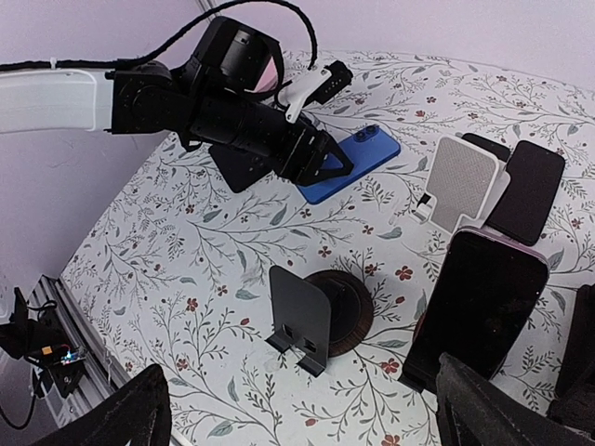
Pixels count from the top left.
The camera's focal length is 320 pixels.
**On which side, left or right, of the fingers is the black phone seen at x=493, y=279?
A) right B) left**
A

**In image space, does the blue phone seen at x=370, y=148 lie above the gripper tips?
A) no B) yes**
B

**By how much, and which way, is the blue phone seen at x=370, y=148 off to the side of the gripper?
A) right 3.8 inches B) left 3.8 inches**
A

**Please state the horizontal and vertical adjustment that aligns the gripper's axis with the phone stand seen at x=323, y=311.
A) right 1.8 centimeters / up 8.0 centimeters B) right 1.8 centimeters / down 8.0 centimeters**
B

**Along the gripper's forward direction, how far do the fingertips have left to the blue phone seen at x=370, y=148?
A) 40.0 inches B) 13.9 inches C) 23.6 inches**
B

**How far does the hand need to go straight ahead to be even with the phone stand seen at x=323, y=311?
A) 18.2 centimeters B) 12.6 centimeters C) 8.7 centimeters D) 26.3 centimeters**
B

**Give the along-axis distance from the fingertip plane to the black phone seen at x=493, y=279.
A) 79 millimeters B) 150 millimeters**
A

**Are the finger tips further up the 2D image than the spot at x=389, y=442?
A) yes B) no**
A

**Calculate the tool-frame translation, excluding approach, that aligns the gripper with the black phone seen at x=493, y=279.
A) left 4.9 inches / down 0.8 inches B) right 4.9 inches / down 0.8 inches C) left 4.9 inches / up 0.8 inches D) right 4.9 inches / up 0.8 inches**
B

